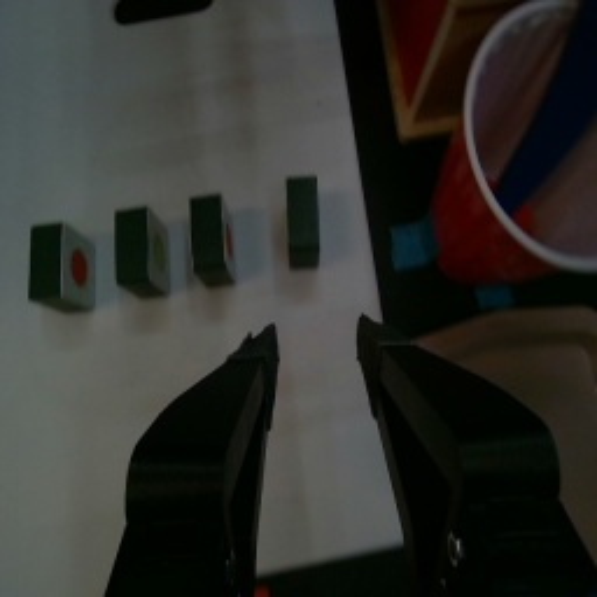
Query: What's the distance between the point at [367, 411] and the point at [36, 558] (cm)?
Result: 22.4 centimeters.
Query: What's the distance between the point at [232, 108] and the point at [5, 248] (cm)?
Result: 18.0 centimeters.
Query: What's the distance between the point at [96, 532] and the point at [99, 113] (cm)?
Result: 22.5 centimeters.
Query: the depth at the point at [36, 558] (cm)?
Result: 23.1 centimeters.
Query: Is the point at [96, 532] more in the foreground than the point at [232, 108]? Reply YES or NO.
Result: YES.
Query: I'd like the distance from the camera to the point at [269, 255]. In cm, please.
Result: 25.8 centimeters.
